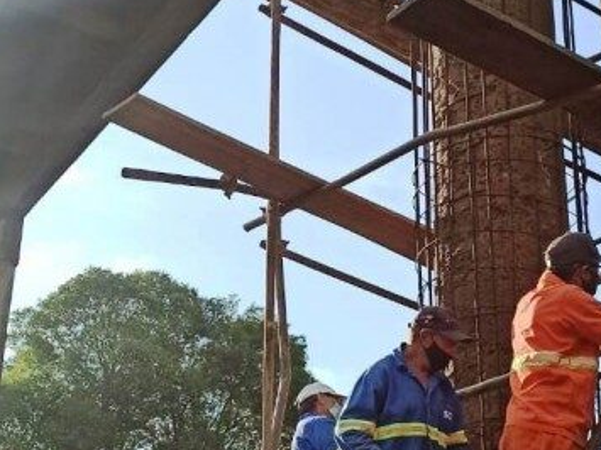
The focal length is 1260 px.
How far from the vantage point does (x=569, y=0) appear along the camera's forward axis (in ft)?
29.8

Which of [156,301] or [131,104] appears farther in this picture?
[156,301]

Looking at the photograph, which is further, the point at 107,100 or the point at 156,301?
the point at 156,301

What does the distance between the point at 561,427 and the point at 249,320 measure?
23.0 meters

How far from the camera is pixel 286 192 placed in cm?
768

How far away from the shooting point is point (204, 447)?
1003 inches

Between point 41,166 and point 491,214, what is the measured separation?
860cm

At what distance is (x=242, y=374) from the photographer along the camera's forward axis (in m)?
26.9

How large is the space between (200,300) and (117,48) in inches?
615

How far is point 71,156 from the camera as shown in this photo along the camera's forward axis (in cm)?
1467

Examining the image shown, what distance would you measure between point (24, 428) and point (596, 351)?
21.6 meters

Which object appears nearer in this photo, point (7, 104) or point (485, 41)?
point (485, 41)

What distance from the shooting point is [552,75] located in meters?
6.27

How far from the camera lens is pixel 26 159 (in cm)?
1490

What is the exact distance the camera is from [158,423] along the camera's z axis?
2586 cm

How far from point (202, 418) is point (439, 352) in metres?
20.5

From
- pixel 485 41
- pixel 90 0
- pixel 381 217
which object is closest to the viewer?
pixel 485 41

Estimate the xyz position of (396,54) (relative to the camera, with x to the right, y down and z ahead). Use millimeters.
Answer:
(758, -1333, 9889)

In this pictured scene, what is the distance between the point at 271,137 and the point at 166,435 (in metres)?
18.7

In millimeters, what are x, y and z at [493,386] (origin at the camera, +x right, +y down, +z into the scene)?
(1020, 855, 6617)

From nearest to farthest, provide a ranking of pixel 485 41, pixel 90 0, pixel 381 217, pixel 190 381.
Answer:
pixel 485 41 < pixel 381 217 < pixel 90 0 < pixel 190 381

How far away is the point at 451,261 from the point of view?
735 cm

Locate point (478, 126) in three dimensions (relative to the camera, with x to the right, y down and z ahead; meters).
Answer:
(0.93, -0.52, 6.56)
